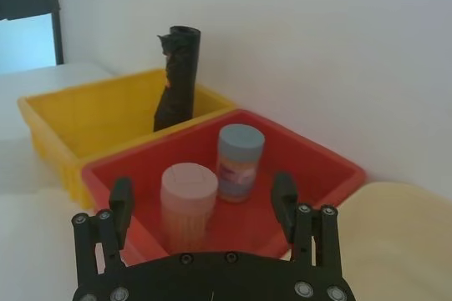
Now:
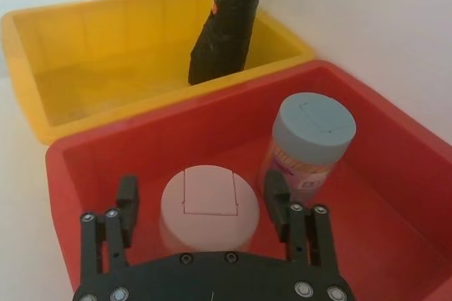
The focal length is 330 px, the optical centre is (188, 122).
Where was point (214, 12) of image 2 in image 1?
[168, 86]
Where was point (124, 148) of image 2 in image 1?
[126, 169]
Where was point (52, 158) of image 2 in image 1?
[86, 174]
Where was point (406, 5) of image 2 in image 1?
[278, 71]
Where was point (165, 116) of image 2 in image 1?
[150, 146]
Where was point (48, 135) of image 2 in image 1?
[78, 162]
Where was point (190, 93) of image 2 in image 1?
[161, 134]
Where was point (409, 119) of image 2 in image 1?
[295, 134]
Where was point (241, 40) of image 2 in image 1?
[188, 102]
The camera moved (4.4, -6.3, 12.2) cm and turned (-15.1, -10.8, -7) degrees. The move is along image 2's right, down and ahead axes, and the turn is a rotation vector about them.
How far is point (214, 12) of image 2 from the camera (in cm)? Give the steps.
Match in image 1: (168, 86)
Lens distortion: small
Corrected for the turn = (168, 86) rotated by (15.1, 10.8, 7) degrees = (242, -6)
Shift in x = 242 - 214 = 28 px
Pixels from centre = 242 - 188 = 54 px
Depth = (focal length * move right - pixels from centre * move ahead) / shift = (330 * 4.4 - 54 * 12.2) / 28 = (1452 - 658.8) / 28 = 793.2 / 28 = 28.3 cm
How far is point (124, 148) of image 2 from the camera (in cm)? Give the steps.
Match in image 1: (126, 169)
Lens distortion: small
Corrected for the turn = (126, 169) rotated by (15.1, 10.8, 7) degrees = (189, 77)
Shift in y = 77 - 148 = -71 px
Pixels from centre = 77 - 122 = -45 px
Depth = (focal length * move down - pixels from centre * move ahead) / shift = (330 * (-6.3) - (-45) * 12.2) / (-71) = (-2079 - (-549)) / (-71) = -1530 / (-71) = 21.5 cm
